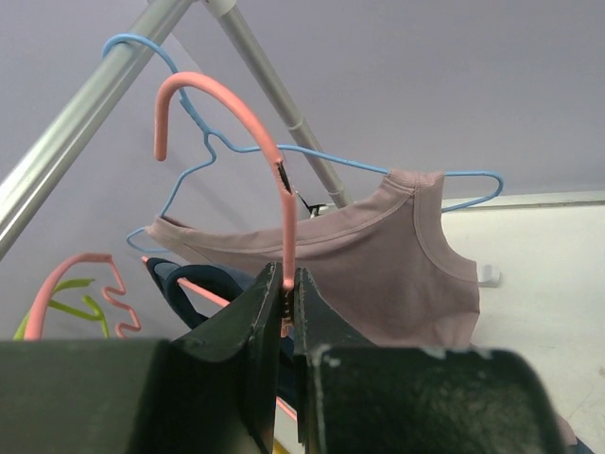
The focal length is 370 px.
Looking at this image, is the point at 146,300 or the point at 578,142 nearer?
the point at 146,300

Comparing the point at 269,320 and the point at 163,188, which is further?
the point at 163,188

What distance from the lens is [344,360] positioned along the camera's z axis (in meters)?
0.032

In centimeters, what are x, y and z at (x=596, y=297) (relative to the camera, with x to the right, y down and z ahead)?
(41.3, 9.2, 51.2)

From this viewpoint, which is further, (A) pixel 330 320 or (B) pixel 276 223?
(B) pixel 276 223

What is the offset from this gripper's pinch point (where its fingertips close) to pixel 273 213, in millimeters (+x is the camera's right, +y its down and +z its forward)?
(-49, -53, 599)

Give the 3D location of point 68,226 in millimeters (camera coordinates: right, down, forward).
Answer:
(-253, -5, 402)

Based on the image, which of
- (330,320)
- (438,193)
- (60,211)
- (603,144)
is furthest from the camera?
(603,144)

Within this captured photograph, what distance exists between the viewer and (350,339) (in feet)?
0.250

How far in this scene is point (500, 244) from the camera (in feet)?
2.013

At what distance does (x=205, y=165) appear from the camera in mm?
563

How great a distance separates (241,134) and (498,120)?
1.370 ft

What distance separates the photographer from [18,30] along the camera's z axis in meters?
0.371

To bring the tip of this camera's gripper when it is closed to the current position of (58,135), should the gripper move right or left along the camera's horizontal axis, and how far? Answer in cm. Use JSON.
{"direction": "left", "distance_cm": 11.8}

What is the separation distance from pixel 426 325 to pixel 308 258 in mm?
220

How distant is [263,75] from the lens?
13.44 inches

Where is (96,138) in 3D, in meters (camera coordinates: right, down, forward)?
(-0.239, -0.109, 0.433)

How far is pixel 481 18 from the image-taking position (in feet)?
1.404

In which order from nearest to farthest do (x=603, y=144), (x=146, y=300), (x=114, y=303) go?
(x=114, y=303) → (x=146, y=300) → (x=603, y=144)

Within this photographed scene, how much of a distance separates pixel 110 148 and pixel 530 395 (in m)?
0.497

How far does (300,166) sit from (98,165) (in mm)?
400

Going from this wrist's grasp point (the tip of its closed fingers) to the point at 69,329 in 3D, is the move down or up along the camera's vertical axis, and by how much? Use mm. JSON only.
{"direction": "down", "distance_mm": 91}

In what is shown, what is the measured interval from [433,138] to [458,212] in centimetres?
15.8

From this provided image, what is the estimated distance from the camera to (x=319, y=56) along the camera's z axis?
527 mm

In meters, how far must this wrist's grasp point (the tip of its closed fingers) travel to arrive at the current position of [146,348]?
0.117

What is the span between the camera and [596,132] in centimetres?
51.9

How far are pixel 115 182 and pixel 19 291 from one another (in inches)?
6.21
